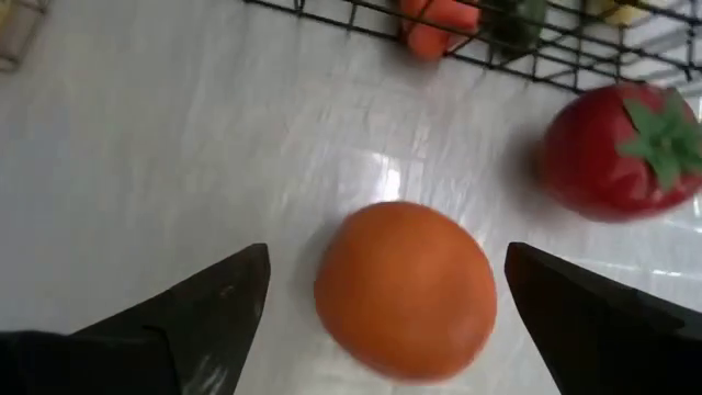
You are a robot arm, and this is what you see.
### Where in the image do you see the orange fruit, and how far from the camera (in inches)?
(406, 288), 5.2 in

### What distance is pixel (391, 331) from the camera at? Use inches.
I'd say 5.2 in.

